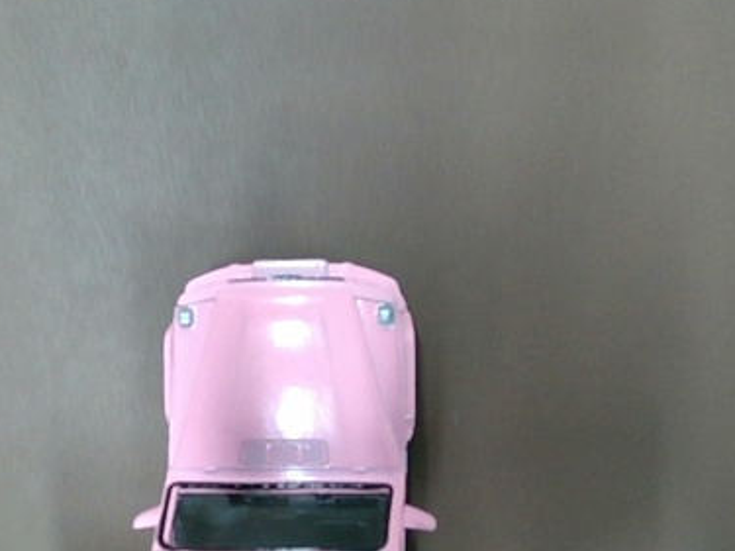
Prompt: point column 261, row 548 further from lens than point column 449, row 414
Response: no

Prompt: point column 289, row 465 further from lens than point column 116, row 518
Response: no

Prompt: i need the depth for point column 447, row 375
Response: 6.7 inches

Prompt: Guess how far point column 475, row 181 is from the lens.
Response: 6.7 inches

Prompt: What is the distance between the camera and point column 26, row 338?
Response: 6.3 inches

Prompt: What's the as-the-crow-flies distance from point column 289, row 465 to point column 261, row 548?
Response: 0.7 inches

Prompt: From point column 449, row 414, how far is point column 116, row 518?
Response: 3.0 inches

